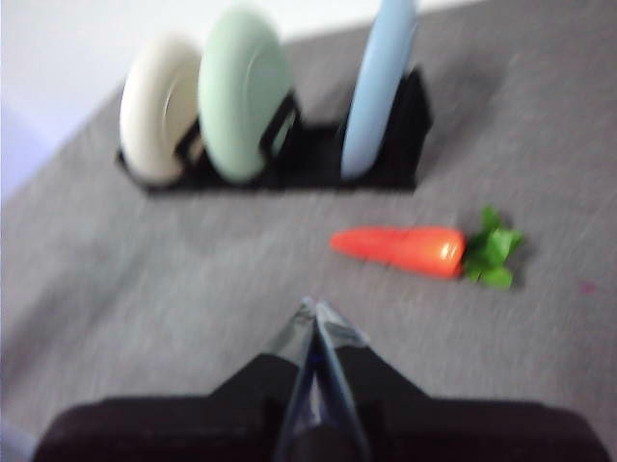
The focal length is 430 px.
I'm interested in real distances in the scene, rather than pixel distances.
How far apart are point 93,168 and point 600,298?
0.768m

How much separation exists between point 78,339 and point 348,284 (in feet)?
1.047

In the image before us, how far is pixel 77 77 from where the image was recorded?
1016 millimetres

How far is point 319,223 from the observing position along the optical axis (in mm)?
479

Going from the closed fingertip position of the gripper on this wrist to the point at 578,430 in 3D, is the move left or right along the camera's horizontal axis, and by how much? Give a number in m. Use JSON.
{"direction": "right", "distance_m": 0.033}

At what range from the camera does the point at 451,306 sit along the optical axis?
361 millimetres

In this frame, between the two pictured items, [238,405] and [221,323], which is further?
[221,323]

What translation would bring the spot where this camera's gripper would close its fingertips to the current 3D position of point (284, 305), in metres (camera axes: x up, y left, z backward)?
(-0.048, 0.030, -0.289)

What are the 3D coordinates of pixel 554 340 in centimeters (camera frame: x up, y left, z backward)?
(-8.0, -17.2, -31.6)

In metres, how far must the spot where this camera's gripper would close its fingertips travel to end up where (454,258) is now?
0.246

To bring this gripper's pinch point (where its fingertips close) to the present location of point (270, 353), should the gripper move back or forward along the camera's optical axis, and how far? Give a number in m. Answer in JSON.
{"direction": "back", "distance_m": 0.037}

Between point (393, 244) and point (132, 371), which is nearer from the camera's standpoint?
point (393, 244)

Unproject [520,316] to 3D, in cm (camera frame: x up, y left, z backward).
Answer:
(-6.7, -15.7, -33.6)

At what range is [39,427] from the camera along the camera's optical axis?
431 millimetres

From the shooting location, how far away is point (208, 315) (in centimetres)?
44.8

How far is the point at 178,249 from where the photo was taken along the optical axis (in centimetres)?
53.6

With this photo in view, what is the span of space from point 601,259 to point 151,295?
442mm

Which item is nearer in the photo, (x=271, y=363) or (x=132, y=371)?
(x=271, y=363)

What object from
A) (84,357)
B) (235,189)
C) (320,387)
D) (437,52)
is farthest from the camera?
(437,52)

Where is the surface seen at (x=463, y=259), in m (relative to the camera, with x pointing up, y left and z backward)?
(-0.025, -0.122, -0.361)

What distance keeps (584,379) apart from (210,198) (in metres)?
0.455

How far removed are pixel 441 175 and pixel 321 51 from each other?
39.6cm

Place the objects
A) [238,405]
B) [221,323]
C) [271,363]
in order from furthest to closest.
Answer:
[221,323], [271,363], [238,405]

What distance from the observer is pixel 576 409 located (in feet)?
0.931

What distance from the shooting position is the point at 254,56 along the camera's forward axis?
0.438 metres

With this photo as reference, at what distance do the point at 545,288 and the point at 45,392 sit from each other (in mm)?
496

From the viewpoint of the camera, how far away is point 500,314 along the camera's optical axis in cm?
34.2
